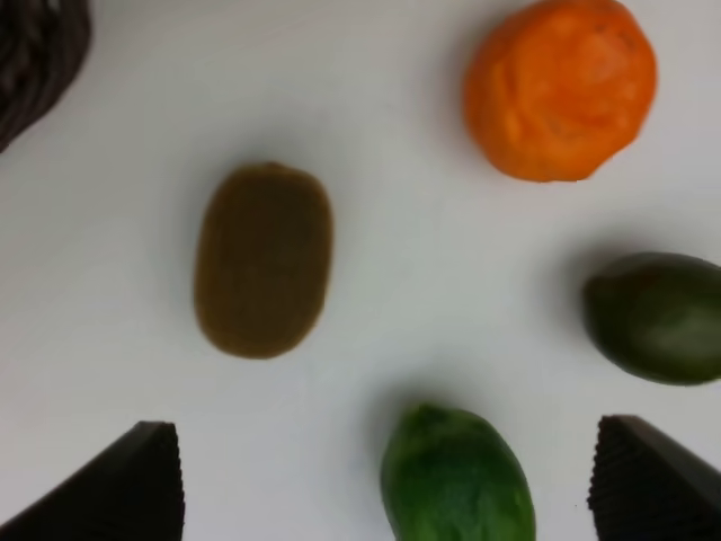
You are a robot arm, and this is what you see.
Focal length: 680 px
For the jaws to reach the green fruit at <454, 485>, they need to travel 0.030 m to the right, 0.095 m down and 0.100 m forward.
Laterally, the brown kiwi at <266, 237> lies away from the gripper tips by 0.037 m to the left.
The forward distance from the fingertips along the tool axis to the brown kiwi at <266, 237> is 0.115 m.
